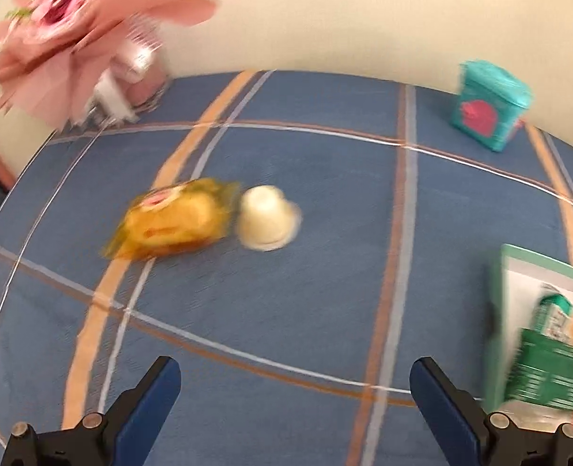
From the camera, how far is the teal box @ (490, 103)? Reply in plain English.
The depth is 234 mm.
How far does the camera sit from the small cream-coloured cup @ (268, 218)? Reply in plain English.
I'd say 205 mm.
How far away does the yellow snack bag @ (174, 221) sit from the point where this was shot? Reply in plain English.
I'd estimate 205 mm.
